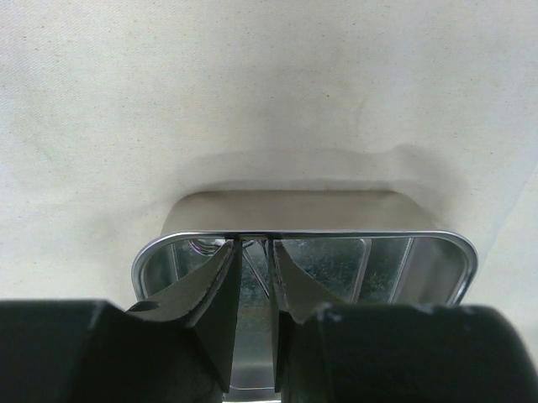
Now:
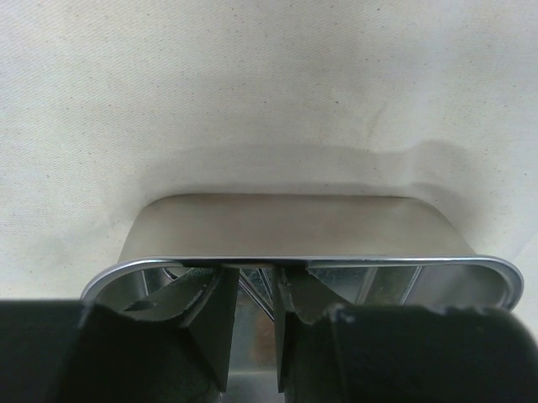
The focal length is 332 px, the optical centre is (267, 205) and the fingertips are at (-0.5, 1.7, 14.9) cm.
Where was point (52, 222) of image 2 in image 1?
[105, 198]
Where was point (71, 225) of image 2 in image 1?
[120, 201]
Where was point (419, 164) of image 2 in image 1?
[400, 149]
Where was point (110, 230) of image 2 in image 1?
[149, 208]
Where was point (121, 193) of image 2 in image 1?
[161, 173]
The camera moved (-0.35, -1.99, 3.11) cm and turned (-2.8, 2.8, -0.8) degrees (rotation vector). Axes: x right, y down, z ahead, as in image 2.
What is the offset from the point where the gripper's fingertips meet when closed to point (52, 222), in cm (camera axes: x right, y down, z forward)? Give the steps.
Match in image 1: (105, 198)
Lens distortion: small
With the camera's turn undone = (105, 198) rotated by (2.8, -2.8, 0.8) degrees = (84, 179)
Disparity in y = 179 − 222 = -43 px
Pixels from centre = 179 − 205 = -26 px
Depth = (focal length × move down − pixels from centre × move ahead) / disparity = (332 × (-1.99) − (-26) × 3.11) / (-43) = (-660.68 − (-80.86)) / (-43) = -579.82 / (-43) = 13.5 cm
Right of the camera ≈ -8.9 cm
Down from the camera ≈ 0.7 cm
From the fingertips = (right, down, depth) − fingertips = (-8.9, 0.7, 13.5) − (-0.5, 1.7, 14.9) = (-8.4, -1.0, -1.4) cm
Would the fingertips close on that exact spot? no
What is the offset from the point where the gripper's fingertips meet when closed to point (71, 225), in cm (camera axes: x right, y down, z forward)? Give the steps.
Match in image 1: (120, 201)
Lens distortion: small
With the camera's turn undone = (120, 201) rotated by (2.8, -2.8, 0.8) degrees = (100, 182)
Disparity in y = 182 − 225 = -43 px
Pixels from centre = 182 − 205 = -23 px
Depth = (focal length × move down − pixels from centre × move ahead) / disparity = (332 × (-1.99) − (-23) × 3.11) / (-43) = (-660.68 − (-71.53)) / (-43) = -589.15 / (-43) = 13.7 cm
Right of the camera = (x − centre x) × depth / focal length = (71 − 267) × 13.7 / 332 = -8.1 cm
Down from the camera = (y − centre y) × depth / focal length = (225 − 205) × 13.7 / 332 = 0.8 cm
From the fingertips = (right, down, depth) − fingertips = (-8.1, 0.8, 13.7) − (-0.5, 1.7, 14.9) = (-7.6, -0.9, -1.2) cm
Would the fingertips close on that exact spot? no
